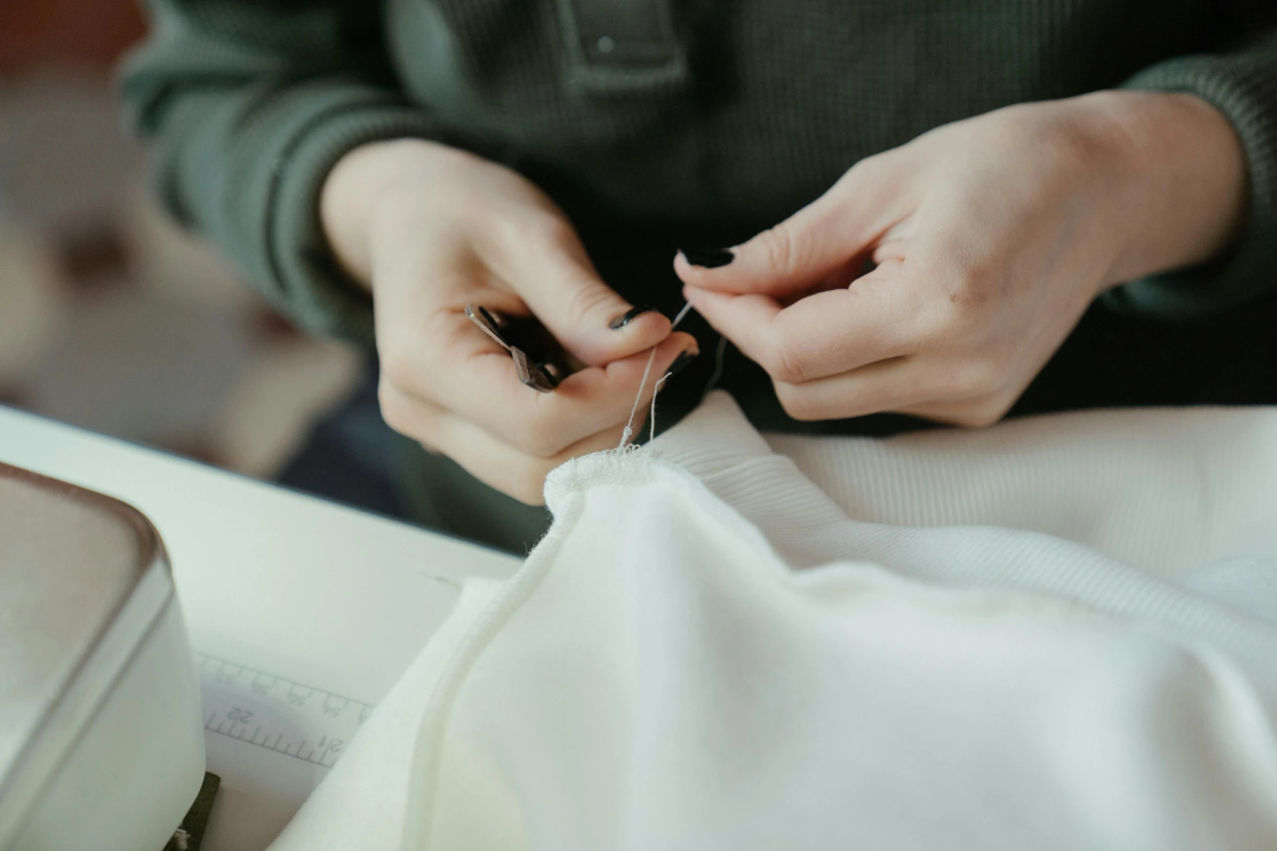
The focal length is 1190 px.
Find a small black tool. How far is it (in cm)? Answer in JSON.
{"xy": [526, 347], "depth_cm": 39.7}
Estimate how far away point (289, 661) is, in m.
0.397
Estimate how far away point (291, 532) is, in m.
0.435
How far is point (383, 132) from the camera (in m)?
0.488
